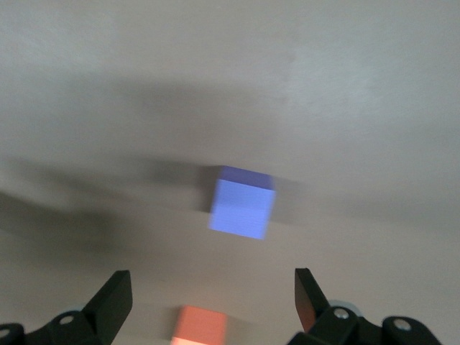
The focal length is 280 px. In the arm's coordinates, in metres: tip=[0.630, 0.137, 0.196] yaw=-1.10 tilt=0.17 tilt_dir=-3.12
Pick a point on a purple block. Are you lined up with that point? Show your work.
Purple block: pixel (244, 208)
Spot straight below the gripper: (230, 194)
Offset right in the image ≈ 0.015 m
Offset up in the image ≈ -0.017 m
Image right, in the arm's axes = (cos(yaw), sin(yaw)) = (cos(-1.10), sin(-1.10)) = (0.454, -0.891)
Image up, in the arm's axes = (-sin(yaw), cos(yaw)) = (0.891, 0.454)
Move = offset right × image right + offset up × image up = 0.015 × (0.454, -0.891) + (-0.017) × (0.891, 0.454) = (-0.008, -0.021) m
Goal = tip + move = (0.630, 0.137) + (-0.008, -0.021) = (0.622, 0.116) m
Length of the move = √((-0.008)² + (-0.021)²) = 0.022 m
Lined up (within 0.02 m)? 0.022 ≥ 0.02, so no
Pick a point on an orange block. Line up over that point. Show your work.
Orange block: pixel (202, 325)
Spot straight below the gripper: (230, 194)
Offset right in the image ≈ -0.044 m
Offset up in the image ≈ -0.211 m
Image right, in the arm's axes = (cos(yaw), sin(yaw)) = (cos(-1.10), sin(-1.10)) = (0.454, -0.891)
Image up, in the arm's axes = (-sin(yaw), cos(yaw)) = (0.891, 0.454)
Move = offset right × image right + offset up × image up = -0.044 × (0.454, -0.891) + (-0.211) × (0.891, 0.454) = (-0.208, -0.057) m
Goal = tip + move = (0.630, 0.137) + (-0.208, -0.057) = (0.422, 0.080) m
Length of the move = √((-0.208)² + (-0.057)²) = 0.216 m
Already lined up (within 0.02 m)? 0.216 ≥ 0.02, so no
